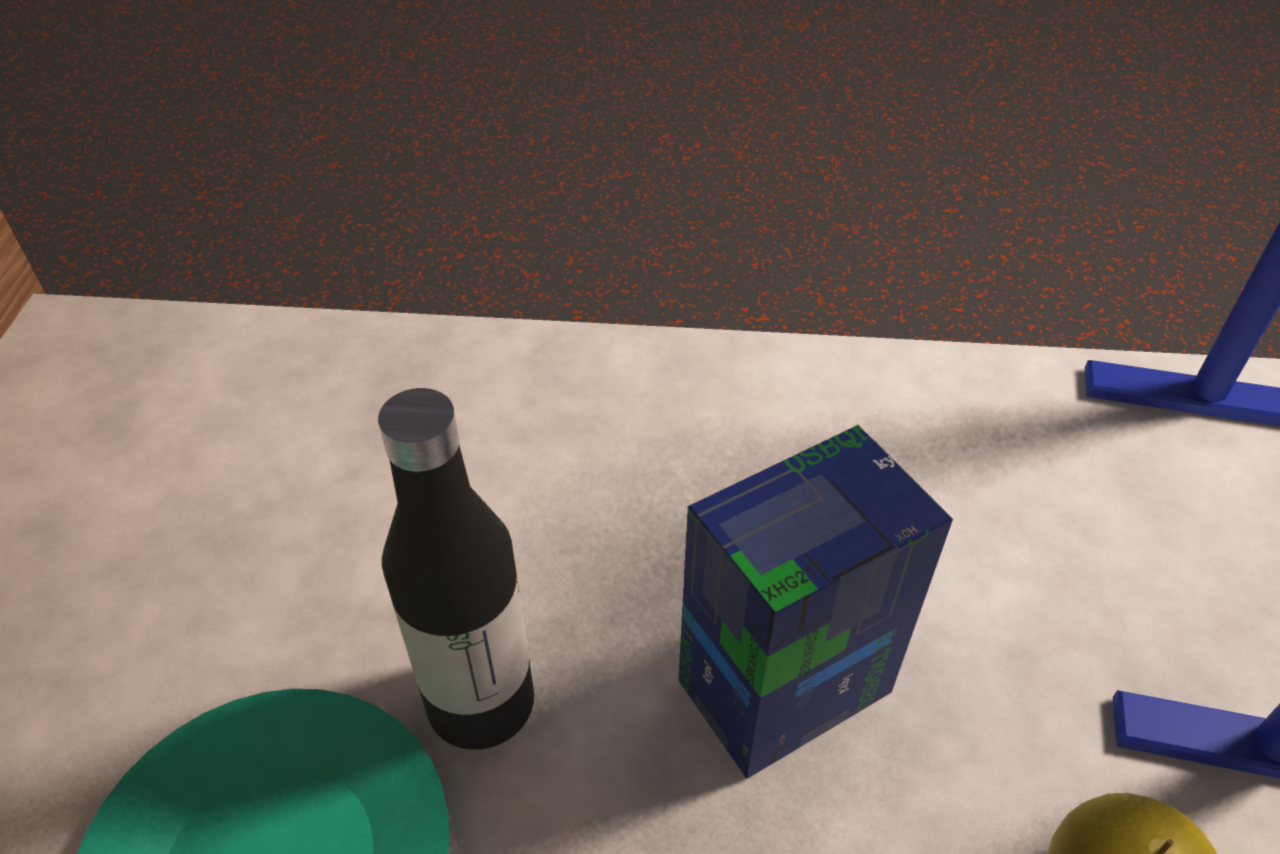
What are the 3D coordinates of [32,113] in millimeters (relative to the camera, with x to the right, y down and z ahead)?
(-1225, -632, 2144)

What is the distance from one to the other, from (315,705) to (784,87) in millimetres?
1910

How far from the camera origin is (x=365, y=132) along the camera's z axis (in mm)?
2097

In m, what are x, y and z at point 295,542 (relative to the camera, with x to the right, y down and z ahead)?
(-0.215, 0.072, 0.664)

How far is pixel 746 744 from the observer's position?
53.8 centimetres

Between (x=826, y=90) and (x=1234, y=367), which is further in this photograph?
(x=826, y=90)

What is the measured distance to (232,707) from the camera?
1.872 feet

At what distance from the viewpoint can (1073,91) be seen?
2.20 m

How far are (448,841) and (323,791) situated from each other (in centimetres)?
7.8

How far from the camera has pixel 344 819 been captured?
54.2 cm

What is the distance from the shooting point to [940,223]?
189.8 cm

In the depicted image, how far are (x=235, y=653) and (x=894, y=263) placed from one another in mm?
1442

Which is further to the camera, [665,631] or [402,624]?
[665,631]

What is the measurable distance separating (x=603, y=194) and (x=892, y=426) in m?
1.32

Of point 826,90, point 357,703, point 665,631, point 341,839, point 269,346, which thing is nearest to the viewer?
point 341,839

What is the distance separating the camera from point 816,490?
0.49 meters

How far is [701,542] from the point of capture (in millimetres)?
485
